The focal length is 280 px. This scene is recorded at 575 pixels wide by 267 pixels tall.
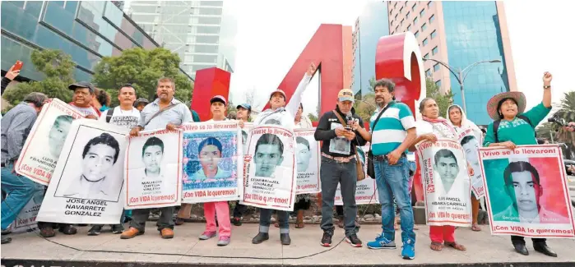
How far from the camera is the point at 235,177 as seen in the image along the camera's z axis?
3.67 metres

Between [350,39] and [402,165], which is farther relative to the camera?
[350,39]

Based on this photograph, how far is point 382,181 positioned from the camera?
11.1 ft

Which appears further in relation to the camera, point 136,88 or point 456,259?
point 136,88

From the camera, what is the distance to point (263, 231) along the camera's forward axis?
361 cm

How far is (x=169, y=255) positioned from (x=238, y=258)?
74 centimetres

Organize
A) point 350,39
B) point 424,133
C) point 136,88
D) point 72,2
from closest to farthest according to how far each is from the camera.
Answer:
1. point 424,133
2. point 350,39
3. point 136,88
4. point 72,2

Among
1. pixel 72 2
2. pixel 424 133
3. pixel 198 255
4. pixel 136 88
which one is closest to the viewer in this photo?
pixel 198 255

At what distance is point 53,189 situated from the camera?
3514 millimetres

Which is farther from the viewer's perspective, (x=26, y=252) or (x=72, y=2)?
(x=72, y=2)

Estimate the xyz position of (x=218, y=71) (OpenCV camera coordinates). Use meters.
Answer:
(-1.58, -1.43, 6.28)

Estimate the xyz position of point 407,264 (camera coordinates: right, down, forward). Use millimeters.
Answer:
(1225, 1342, 2805)

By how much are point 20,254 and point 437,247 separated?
15.4ft

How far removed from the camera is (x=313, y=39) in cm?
618

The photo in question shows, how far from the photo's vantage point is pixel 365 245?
3484mm

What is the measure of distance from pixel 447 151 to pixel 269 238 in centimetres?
263

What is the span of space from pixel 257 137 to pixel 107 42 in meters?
46.7

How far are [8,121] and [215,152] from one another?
267cm

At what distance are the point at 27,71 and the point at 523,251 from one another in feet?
127

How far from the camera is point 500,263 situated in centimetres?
289

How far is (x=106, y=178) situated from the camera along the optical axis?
12.6 ft

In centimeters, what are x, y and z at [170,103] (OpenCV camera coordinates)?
(-172, -45, 404)

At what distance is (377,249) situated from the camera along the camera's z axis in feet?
10.8
